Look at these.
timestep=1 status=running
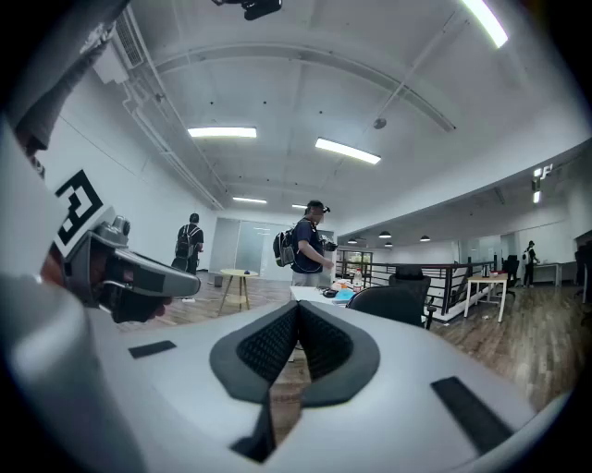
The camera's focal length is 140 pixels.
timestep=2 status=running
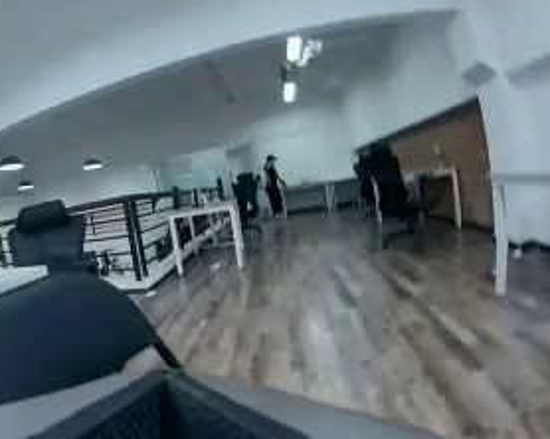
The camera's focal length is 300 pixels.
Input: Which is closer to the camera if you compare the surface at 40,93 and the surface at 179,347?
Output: the surface at 179,347
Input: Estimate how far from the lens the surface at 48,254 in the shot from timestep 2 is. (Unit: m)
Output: ~1.43 m
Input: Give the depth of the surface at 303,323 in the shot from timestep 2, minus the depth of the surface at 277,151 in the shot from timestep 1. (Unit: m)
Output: -1.52 m
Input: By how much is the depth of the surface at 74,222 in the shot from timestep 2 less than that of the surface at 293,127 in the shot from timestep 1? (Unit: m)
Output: 1.05 m
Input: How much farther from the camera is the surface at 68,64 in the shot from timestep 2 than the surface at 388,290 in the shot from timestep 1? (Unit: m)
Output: 2.01 m
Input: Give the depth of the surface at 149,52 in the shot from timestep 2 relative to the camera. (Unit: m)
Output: ~2.56 m
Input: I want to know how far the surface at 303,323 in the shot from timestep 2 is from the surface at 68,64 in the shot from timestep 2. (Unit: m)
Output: ~3.43 m
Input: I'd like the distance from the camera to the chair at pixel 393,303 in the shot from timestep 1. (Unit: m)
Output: ~0.51 m
